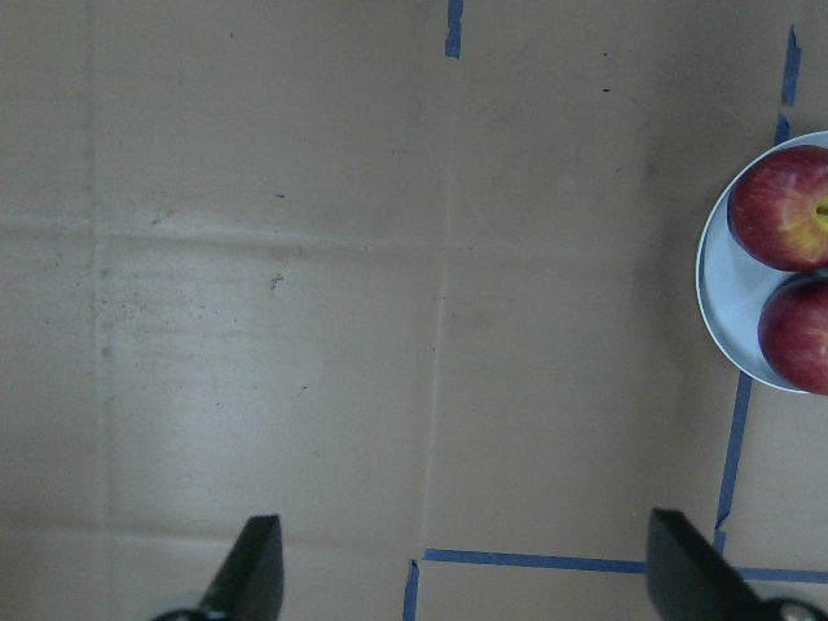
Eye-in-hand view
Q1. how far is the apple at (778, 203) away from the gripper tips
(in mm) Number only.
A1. 309

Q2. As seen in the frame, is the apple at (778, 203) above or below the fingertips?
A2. above

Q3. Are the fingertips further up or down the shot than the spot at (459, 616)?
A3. up

